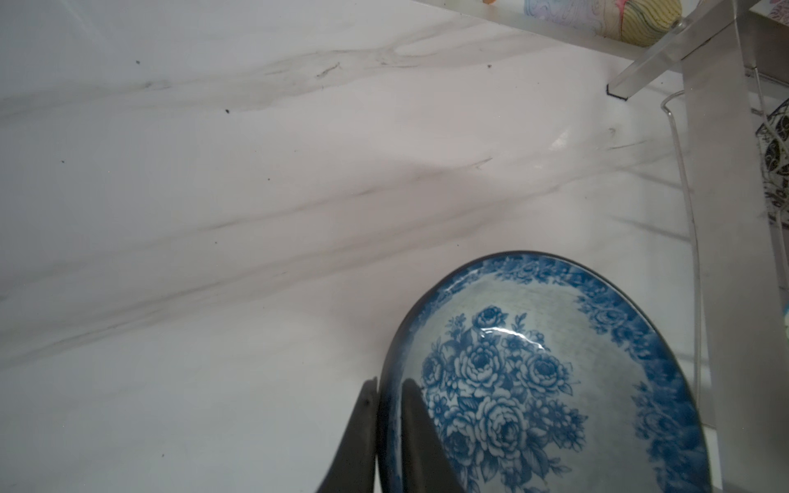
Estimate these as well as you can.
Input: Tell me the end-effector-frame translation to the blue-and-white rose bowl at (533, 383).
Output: Right: 7.1cm / down: 3.4cm / forward: 3.1cm.
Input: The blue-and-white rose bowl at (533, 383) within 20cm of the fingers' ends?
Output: Yep.
